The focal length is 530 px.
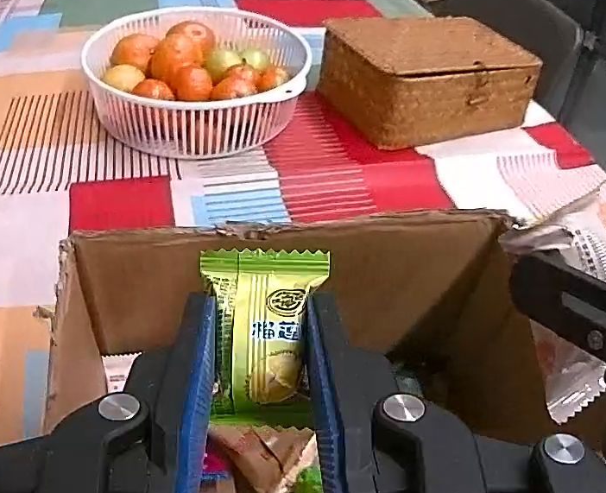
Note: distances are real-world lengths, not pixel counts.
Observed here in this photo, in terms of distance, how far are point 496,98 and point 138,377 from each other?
0.61 m

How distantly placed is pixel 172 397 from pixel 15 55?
0.76m

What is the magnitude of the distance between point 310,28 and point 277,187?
43.5cm

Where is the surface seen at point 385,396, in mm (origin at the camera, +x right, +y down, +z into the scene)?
(15, 27, 92)

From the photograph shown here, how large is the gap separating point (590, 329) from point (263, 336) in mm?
79

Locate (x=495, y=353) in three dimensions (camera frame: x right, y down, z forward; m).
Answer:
(0.116, 0.066, 0.302)

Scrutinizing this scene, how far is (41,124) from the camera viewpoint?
54.1cm

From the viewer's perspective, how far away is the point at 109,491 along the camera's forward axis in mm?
67

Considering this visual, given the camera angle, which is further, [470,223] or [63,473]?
[470,223]

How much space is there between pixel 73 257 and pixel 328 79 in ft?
1.53

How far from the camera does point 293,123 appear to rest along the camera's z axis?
59.4 cm

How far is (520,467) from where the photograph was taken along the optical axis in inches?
3.00

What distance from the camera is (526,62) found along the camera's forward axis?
59.5cm

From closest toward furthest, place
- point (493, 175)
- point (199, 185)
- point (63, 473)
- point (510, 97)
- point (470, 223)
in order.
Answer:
point (63, 473), point (470, 223), point (199, 185), point (493, 175), point (510, 97)

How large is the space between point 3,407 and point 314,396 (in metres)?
0.30

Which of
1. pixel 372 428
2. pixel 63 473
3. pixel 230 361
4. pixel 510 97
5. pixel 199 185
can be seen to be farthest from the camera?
pixel 510 97

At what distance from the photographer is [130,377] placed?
0.09m

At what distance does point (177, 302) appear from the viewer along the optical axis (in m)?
0.27

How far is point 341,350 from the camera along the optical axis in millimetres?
104

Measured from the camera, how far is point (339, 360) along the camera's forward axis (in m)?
0.10

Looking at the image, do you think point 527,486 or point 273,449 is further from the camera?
point 273,449

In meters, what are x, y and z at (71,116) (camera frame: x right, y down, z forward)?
(-0.267, -0.146, 0.557)

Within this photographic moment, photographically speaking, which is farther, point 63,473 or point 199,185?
point 199,185
